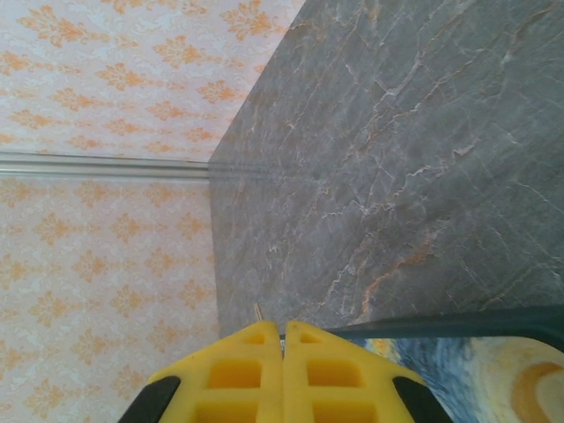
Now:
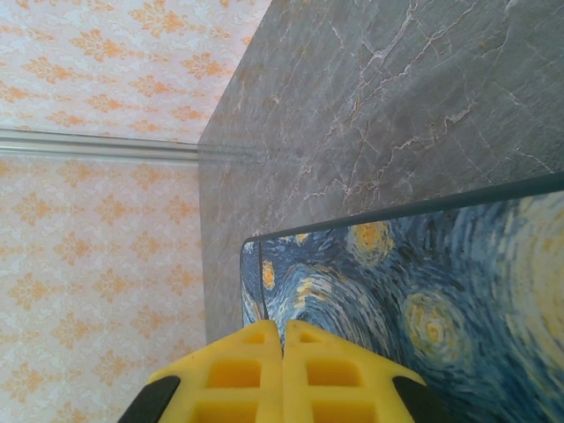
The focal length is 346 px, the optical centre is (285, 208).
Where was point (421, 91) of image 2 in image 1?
[431, 126]
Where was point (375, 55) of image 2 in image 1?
[387, 93]
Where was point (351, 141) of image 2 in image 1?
[366, 167]
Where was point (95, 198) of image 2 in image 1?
[110, 217]
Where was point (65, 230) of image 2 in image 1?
[82, 248]
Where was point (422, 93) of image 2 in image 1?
[432, 128]
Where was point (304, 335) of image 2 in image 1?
on the gripper
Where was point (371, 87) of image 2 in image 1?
[384, 120]
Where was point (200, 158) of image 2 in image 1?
[211, 176]
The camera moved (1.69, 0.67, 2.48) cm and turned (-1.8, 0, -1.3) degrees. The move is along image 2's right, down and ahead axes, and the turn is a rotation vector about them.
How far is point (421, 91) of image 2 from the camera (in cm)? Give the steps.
Same point in image 1: (431, 126)
Lens distortion: small
Without the rotation = (431, 126) rotated by (1.8, 0, 1.3) degrees = (434, 118)
Disparity in y = 118 - 91 = 27 px
Pixels from centre = 118 - 208 = -90 px
Depth = (focal length * move down - pixels from centre * move ahead) / disparity = (346 * 0.67 - (-90) * 2.48) / 27 = (231.82 - (-223.2)) / 27 = 455.02 / 27 = 16.9 cm
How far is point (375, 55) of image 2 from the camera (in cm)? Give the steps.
Same point in image 1: (387, 93)
Lens distortion: small
Without the rotation = (387, 93) rotated by (1.8, 0, 1.3) degrees = (391, 83)
Disparity in y = 83 - 55 = 28 px
Pixels from centre = 83 - 208 = -125 px
Depth = (focal length * move down - pixels from centre * move ahead) / disparity = (346 * 0.67 - (-125) * 2.48) / 28 = (231.82 - (-310)) / 28 = 541.82 / 28 = 19.4 cm
